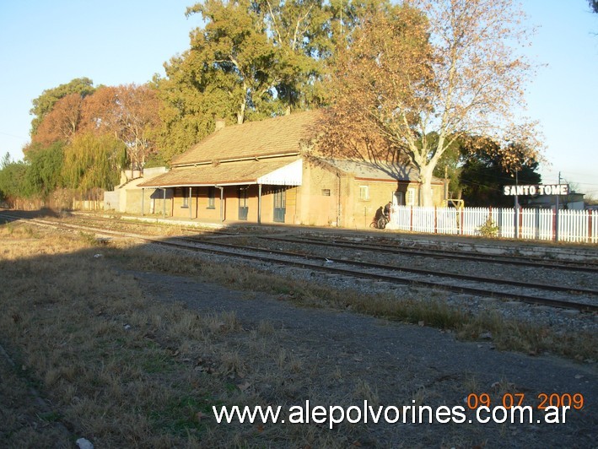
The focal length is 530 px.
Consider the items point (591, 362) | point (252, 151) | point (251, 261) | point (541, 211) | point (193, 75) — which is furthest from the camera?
point (193, 75)

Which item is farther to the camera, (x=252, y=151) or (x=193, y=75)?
(x=193, y=75)

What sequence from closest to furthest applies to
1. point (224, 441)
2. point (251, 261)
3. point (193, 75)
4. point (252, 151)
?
1. point (224, 441)
2. point (251, 261)
3. point (252, 151)
4. point (193, 75)

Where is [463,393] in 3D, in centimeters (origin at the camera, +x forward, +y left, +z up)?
(466, -143, -148)

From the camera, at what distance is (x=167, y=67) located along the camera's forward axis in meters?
53.4

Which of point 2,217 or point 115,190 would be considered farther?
point 115,190

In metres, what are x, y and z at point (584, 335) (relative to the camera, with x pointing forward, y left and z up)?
(6.66, -3.56, -1.38)

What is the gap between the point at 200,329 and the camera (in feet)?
21.8

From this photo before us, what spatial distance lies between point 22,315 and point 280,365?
4.13 meters

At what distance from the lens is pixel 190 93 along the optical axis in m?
49.7

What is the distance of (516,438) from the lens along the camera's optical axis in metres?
3.83

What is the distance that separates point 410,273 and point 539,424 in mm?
8783

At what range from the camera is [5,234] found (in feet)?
76.7

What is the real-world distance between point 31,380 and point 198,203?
37.3 metres

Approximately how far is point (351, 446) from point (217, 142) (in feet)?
138

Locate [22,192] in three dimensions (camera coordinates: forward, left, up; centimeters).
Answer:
(6822, 3538, 405)

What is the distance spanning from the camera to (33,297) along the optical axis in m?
8.73

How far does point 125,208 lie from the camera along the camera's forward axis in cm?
5108

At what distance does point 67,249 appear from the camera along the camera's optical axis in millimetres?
16572

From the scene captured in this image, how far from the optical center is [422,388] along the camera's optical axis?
4.72 meters

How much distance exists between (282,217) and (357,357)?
28145mm

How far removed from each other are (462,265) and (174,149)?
41034 mm
